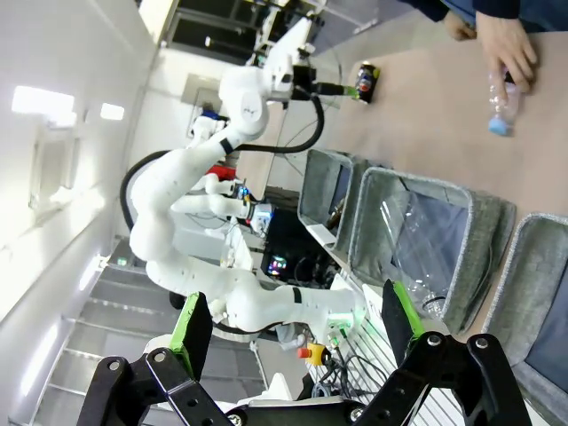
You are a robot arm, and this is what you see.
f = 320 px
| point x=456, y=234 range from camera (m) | 0.50 |
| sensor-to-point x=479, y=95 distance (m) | 0.48 |
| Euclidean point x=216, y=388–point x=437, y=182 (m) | 3.30 |
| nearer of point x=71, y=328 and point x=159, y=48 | point x=71, y=328 |
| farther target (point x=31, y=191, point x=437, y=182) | point x=31, y=191 |
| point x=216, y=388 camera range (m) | 3.02 |
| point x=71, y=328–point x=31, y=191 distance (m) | 1.74 |
